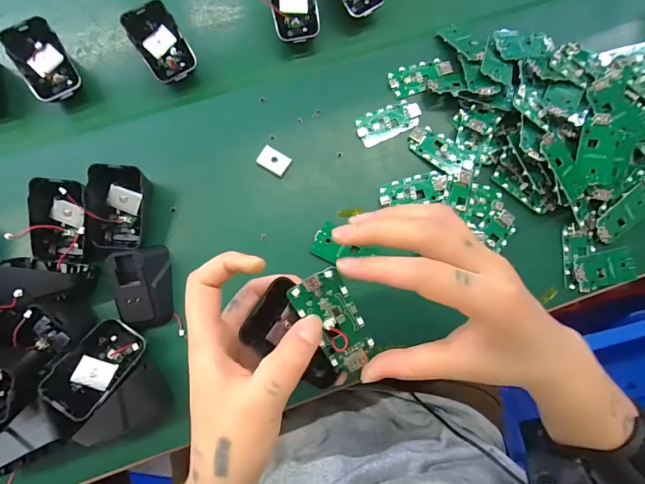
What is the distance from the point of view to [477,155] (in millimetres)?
344

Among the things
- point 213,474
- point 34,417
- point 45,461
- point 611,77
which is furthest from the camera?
point 611,77

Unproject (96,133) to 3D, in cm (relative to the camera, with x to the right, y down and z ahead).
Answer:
(-22.8, -11.0, 36.1)

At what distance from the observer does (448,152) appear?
13.51 inches

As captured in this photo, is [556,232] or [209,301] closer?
[209,301]

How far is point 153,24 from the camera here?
1.114 feet

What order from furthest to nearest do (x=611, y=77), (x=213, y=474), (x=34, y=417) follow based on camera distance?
1. (x=611, y=77)
2. (x=34, y=417)
3. (x=213, y=474)

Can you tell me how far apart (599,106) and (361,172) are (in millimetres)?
230

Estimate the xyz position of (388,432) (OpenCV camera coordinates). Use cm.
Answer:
(7.0, 20.4, 38.2)

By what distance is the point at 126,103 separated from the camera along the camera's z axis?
1.190 feet

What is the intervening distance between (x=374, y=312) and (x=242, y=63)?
0.285m

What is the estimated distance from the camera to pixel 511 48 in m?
0.343

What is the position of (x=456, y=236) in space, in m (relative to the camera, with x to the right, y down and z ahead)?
(0.071, -0.003, 0.190)

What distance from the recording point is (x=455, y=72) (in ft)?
1.173

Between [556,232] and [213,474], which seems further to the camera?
[556,232]

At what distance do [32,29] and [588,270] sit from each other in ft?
1.842

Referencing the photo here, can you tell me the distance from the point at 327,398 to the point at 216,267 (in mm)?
263

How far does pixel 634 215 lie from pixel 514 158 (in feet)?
0.425

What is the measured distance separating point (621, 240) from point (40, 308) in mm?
504

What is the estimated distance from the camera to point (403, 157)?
1.136 feet

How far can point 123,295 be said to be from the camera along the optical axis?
11.40 inches

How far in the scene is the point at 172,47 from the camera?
353mm

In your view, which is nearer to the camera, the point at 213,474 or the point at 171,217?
the point at 213,474
